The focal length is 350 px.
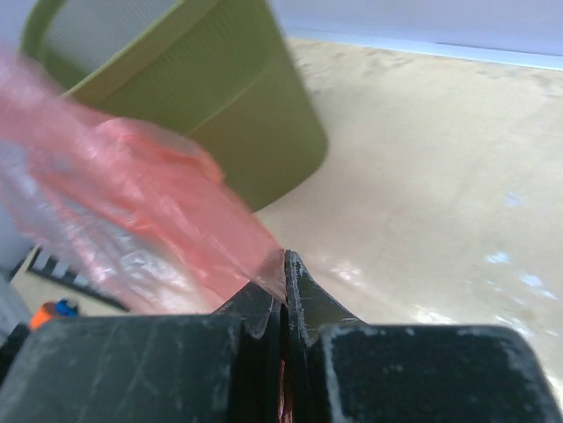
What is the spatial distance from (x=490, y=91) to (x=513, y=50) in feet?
0.257

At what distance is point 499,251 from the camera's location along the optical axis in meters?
0.371

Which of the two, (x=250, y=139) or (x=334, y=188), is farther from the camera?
(x=334, y=188)

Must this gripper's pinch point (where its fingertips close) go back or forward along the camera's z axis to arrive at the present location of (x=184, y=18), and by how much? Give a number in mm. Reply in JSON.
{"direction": "forward", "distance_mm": 107}

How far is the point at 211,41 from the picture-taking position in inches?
11.19

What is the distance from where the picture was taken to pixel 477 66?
1.523 ft

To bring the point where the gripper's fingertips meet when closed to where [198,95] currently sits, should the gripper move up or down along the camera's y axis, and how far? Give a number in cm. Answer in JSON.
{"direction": "up", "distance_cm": 12.9}

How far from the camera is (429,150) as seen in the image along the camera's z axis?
448 millimetres

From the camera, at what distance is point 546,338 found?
32.7 centimetres

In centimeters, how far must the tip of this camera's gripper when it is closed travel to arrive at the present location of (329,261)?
30.6

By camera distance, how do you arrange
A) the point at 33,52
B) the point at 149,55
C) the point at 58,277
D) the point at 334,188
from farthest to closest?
the point at 58,277 → the point at 334,188 → the point at 33,52 → the point at 149,55

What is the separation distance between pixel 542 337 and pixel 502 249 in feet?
0.301

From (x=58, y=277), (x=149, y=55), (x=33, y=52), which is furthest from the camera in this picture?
(x=58, y=277)

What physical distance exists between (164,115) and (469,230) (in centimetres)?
34.6

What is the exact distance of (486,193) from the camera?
0.399 meters

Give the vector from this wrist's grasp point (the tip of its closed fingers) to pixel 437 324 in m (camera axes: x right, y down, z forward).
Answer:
(0.016, -0.008, -0.116)

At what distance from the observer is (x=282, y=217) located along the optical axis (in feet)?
1.652

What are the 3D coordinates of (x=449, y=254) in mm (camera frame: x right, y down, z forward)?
(183, 42, 391)

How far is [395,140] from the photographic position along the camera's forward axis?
0.475 m

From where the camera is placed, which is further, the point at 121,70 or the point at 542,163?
the point at 542,163

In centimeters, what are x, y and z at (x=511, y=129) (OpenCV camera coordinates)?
(27.0, -10.5, 41.4)

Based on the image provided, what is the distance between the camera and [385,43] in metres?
0.547

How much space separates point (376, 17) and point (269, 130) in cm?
31.0

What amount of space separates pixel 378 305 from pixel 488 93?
1.006 feet

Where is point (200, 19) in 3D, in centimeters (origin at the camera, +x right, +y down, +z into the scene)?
(-6.8, -15.2, 26.5)

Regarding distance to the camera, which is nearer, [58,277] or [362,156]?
[362,156]

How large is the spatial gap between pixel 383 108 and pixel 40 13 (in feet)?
1.435
